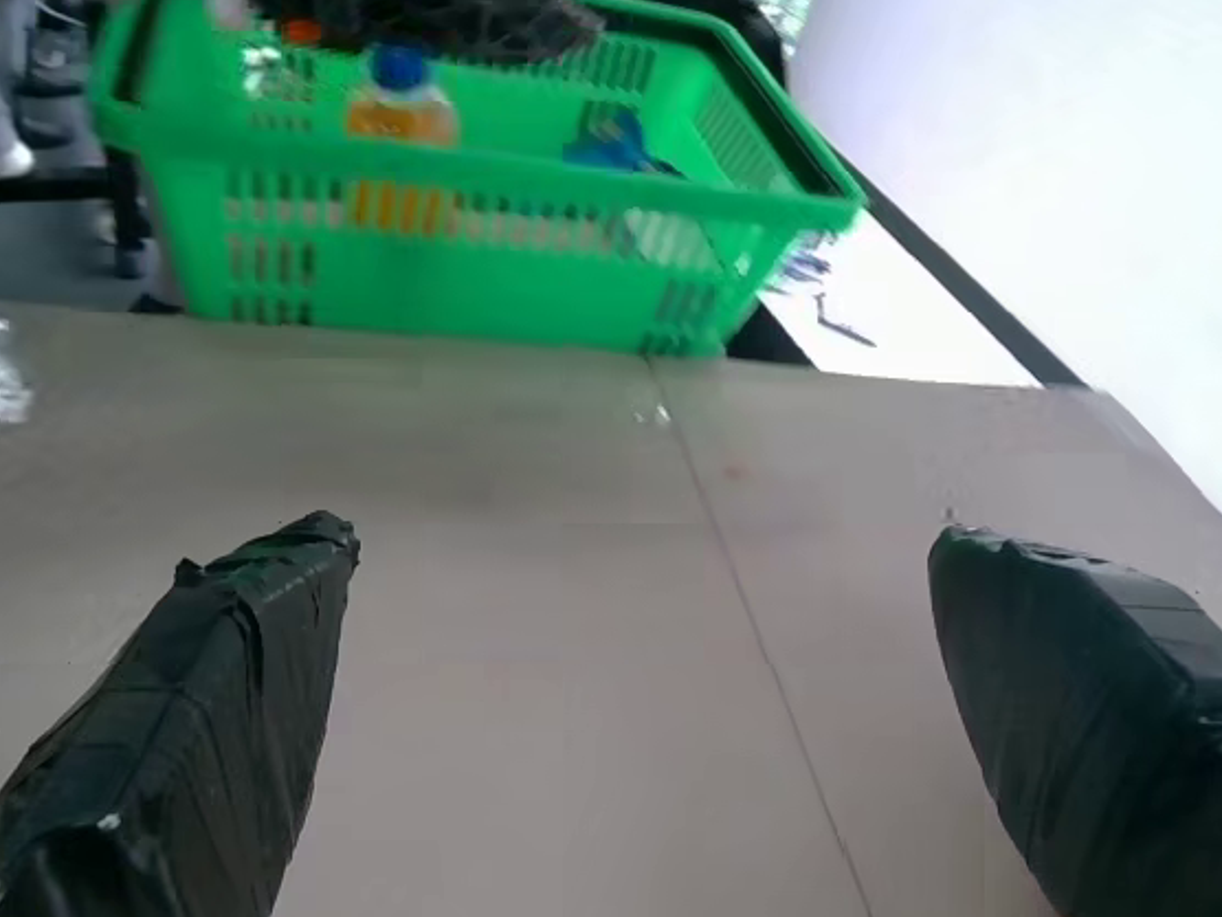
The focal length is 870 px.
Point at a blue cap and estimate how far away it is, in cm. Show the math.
Position in the image: (398, 69)
Edge pixels: (370, 68), (427, 68)
Size in the image = 427 - 370 = 57 px
Actual size: about 3.0 cm
Depth = focal length * actual size / size in the image = 870 * 3.0 / 57 = 45.8 cm
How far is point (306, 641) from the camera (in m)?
0.083
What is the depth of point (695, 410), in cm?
52.3
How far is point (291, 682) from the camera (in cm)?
8.0
